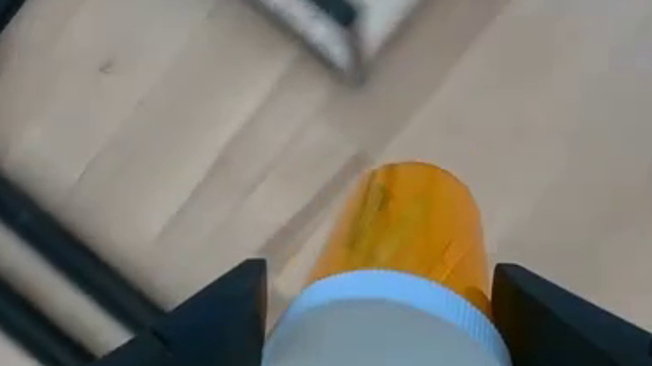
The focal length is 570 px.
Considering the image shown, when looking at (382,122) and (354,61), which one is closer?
(354,61)

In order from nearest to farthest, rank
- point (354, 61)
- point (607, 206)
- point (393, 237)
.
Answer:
point (393, 237) < point (354, 61) < point (607, 206)

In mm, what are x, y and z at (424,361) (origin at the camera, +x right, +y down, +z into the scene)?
(16, 29, 92)

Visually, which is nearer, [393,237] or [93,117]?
[393,237]

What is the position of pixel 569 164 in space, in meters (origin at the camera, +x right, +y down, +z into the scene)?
(0.154, -0.012, 0.355)

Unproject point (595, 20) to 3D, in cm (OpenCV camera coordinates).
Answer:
(16.8, -10.2, 35.0)

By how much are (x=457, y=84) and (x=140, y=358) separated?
319 millimetres

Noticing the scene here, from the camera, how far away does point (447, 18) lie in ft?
1.164

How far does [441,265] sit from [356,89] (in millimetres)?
268

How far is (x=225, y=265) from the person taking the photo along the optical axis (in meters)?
0.370

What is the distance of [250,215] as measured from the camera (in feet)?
1.206

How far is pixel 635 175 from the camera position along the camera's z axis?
354mm

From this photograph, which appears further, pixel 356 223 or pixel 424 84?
pixel 424 84

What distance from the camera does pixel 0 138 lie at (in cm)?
37.4

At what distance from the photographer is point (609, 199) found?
35.5 centimetres

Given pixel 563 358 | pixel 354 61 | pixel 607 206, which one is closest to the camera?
pixel 563 358

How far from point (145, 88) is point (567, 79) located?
26.9cm

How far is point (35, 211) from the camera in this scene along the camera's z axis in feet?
1.181

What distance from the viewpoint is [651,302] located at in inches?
14.04

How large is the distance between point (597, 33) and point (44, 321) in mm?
399

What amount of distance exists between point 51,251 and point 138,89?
0.383 feet

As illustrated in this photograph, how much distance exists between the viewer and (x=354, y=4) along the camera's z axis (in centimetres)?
18.2

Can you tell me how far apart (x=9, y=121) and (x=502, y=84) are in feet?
1.053
